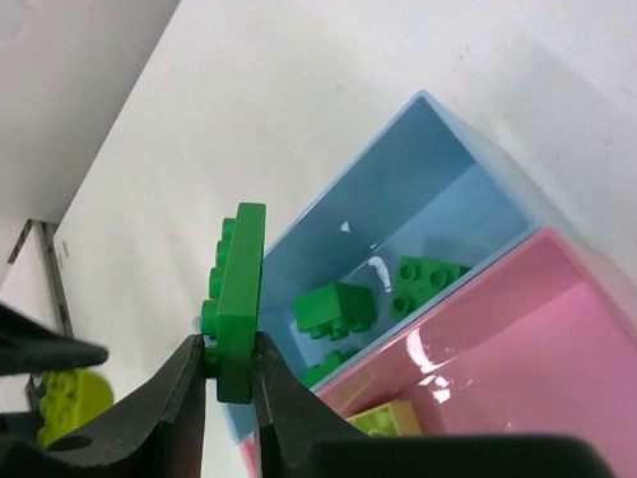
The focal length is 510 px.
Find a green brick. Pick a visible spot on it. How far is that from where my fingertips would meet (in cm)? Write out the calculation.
Where the fingertips would meet: pixel (230, 344), depth: about 14.9 cm
Green brick: pixel (335, 310), depth: about 26.0 cm
Ahead = object depth - fingertip depth = 26.0 - 14.9 = 11.1 cm
Right of the fingertips: about 5.0 cm
Down from the fingertips: about -0.3 cm
Straight-line distance = sqrt(ahead^2 + right^2 + down^2) = sqrt(11.1^2 + 5.0^2 + (-0.3)^2) = 12.2 cm
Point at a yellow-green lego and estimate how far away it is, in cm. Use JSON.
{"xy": [77, 395], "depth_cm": 23.5}
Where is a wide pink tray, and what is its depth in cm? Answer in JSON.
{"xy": [530, 351], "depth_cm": 21.7}
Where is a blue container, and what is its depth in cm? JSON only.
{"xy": [431, 191], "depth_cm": 25.2}
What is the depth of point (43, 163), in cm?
66.2
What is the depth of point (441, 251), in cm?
25.4
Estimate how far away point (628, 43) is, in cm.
20.6
